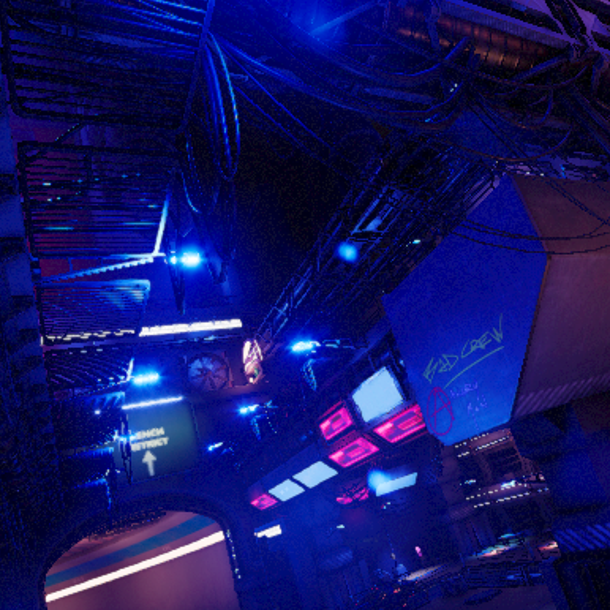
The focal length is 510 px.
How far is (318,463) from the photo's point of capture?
88.4 ft

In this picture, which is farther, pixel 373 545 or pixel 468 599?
pixel 373 545

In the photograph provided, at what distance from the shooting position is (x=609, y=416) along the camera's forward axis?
621 inches

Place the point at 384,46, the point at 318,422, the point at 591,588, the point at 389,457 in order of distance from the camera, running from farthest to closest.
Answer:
the point at 389,457
the point at 318,422
the point at 591,588
the point at 384,46

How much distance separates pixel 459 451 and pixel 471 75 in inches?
1605

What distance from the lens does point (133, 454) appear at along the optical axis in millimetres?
36734

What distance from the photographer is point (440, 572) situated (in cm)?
3627

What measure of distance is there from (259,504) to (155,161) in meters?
29.3

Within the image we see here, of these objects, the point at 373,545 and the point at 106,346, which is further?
the point at 373,545

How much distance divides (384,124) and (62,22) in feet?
15.6

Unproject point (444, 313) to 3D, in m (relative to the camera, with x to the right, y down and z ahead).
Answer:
(4.70, 0.32, 16.42)

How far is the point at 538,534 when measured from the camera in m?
37.8

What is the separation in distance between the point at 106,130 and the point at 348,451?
129ft

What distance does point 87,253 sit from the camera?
10.5m

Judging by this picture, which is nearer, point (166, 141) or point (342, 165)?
point (166, 141)

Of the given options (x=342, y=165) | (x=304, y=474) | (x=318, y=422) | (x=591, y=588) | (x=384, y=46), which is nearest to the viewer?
(x=384, y=46)

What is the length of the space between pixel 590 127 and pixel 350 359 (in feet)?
44.2

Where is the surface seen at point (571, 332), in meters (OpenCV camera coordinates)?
(8.01, 0.84, 14.33)

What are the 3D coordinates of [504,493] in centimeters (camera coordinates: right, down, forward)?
(1691, 1596, 3974)

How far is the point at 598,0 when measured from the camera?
12.8 metres

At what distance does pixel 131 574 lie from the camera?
55083mm

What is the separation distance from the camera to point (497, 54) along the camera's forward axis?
35.9ft

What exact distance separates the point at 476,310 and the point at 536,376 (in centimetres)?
267
